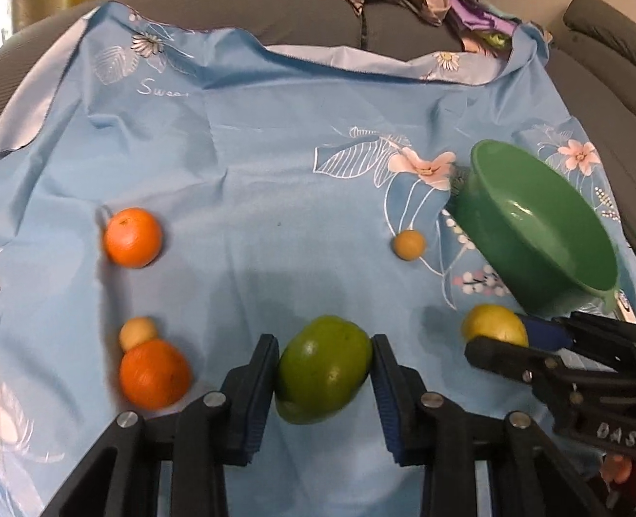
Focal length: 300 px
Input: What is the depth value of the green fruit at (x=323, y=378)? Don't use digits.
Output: four inches
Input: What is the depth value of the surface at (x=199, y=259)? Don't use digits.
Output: nine inches
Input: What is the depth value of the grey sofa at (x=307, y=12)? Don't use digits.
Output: sixteen inches
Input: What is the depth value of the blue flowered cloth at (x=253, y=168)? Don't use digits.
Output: ten inches
